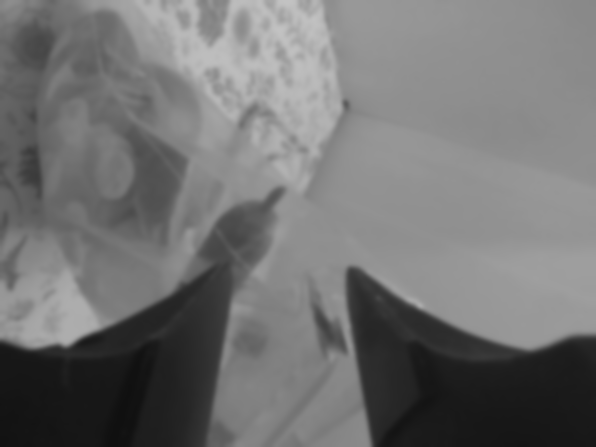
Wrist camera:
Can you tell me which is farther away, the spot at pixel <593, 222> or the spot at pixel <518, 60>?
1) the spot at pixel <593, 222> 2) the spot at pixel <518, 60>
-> 1)
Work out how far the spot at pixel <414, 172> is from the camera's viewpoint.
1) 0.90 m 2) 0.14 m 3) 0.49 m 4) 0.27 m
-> 1)
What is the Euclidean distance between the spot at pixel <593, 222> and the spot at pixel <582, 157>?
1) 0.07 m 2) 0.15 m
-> 2)
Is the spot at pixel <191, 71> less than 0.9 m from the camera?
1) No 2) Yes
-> 2)
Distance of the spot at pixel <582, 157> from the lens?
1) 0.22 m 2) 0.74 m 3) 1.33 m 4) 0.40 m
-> 2)
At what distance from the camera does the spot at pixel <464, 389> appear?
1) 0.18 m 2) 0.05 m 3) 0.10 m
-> 2)
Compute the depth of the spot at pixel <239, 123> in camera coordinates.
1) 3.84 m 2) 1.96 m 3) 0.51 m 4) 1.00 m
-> 3)
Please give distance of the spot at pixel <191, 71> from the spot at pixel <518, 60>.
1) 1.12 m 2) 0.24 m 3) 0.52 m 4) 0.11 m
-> 3)
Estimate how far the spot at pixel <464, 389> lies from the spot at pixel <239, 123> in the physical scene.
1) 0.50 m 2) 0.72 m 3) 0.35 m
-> 1)
